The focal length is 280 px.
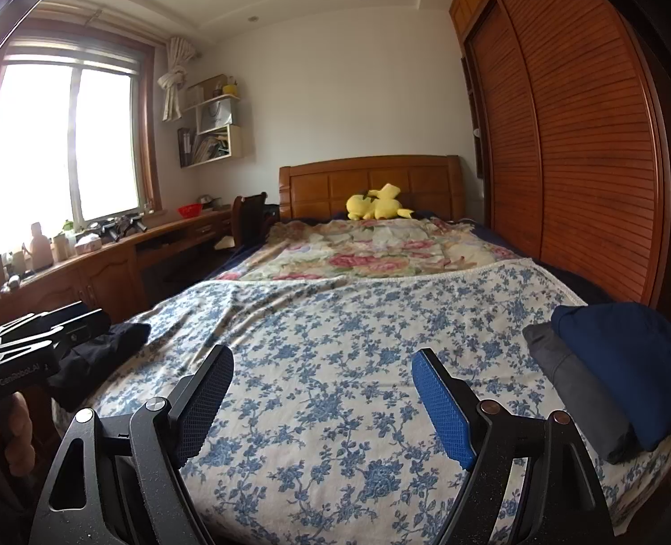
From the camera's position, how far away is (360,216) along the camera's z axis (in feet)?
6.086

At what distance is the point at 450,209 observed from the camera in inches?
75.26

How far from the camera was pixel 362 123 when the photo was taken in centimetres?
193.8

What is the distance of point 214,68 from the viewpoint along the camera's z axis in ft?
6.193

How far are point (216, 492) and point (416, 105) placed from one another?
93.51 inches

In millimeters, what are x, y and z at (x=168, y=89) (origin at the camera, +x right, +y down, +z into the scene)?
(-1311, -1477, 1527)

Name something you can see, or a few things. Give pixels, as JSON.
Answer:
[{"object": "grey folded garment", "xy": [552, 358]}, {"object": "navy folded garment", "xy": [620, 363]}]

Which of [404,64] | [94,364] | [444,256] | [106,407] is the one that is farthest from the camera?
[404,64]

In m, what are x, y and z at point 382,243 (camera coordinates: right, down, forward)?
(0.266, -0.167, 1.542)

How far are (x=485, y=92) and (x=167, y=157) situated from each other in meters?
2.435

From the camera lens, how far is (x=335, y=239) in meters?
1.672

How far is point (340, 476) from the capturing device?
0.894 feet

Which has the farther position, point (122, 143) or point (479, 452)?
point (122, 143)

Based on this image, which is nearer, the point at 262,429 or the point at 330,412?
the point at 262,429

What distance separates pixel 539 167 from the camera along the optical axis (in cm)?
88.3

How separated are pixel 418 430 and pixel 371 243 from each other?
1273mm

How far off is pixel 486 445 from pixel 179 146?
261.4 cm

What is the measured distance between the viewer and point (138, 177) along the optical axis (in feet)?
5.366
